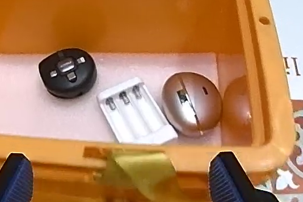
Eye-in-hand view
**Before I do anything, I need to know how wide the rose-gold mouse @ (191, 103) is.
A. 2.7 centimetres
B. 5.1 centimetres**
B. 5.1 centimetres

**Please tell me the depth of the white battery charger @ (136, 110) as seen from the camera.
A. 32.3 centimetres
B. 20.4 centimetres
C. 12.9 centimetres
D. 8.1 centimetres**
A. 32.3 centimetres

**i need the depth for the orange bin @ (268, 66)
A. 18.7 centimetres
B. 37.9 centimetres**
A. 18.7 centimetres

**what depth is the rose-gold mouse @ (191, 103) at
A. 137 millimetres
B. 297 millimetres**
B. 297 millimetres

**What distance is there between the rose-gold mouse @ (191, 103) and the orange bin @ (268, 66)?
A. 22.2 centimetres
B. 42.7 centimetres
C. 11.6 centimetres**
C. 11.6 centimetres

